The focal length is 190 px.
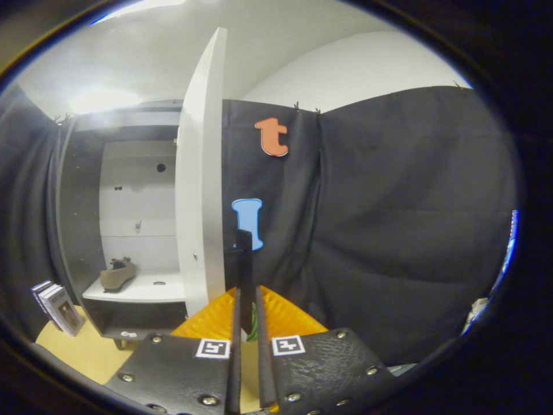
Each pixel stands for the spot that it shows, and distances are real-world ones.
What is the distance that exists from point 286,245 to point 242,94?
8.047 feet

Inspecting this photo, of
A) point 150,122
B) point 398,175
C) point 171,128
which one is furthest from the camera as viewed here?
point 398,175

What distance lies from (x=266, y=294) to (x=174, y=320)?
0.647 metres

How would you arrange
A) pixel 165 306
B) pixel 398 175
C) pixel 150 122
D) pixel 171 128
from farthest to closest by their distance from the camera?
pixel 398 175
pixel 165 306
pixel 171 128
pixel 150 122

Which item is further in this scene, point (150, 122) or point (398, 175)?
point (398, 175)

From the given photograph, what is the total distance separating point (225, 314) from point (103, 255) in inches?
29.85

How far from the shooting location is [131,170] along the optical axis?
577 millimetres

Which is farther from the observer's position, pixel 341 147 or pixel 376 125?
pixel 341 147

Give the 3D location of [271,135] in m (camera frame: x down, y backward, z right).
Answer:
(-0.470, -1.011, -0.016)

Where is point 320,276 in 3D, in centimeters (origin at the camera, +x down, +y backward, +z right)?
(47.5, -106.8, 28.3)

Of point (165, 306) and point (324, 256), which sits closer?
point (165, 306)

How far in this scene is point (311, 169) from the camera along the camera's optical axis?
1.086 m

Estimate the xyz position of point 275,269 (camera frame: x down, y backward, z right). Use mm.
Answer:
(418, -1065, 4)

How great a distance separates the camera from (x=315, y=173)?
1104 millimetres

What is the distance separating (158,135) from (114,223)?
42.5cm

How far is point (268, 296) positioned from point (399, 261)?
82.8cm

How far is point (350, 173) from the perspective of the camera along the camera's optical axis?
0.960 meters

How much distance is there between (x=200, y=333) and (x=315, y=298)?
1274mm

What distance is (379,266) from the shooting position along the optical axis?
0.768 meters

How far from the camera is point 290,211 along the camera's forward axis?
3.476ft

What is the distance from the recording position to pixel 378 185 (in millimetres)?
823

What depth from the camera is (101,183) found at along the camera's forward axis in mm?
498

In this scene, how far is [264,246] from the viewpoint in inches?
40.63
